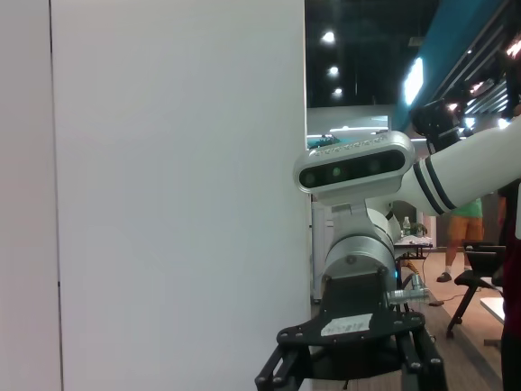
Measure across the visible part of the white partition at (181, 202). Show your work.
True size ≈ 38.4 cm
Opposite edges: (59, 206), (307, 199)
Size in the image = √((307 - 59)² + (206 - 199)²) = 248 px
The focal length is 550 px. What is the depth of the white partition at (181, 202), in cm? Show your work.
Depth = focal length · true size / size in the image = 550 · 38.4 / 248 = 85.2 cm
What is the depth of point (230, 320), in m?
0.810
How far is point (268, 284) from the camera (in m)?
0.794
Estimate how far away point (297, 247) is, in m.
0.783
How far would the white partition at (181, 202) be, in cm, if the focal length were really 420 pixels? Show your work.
Depth = focal length · true size / size in the image = 420 · 38.4 / 248 = 65.0 cm
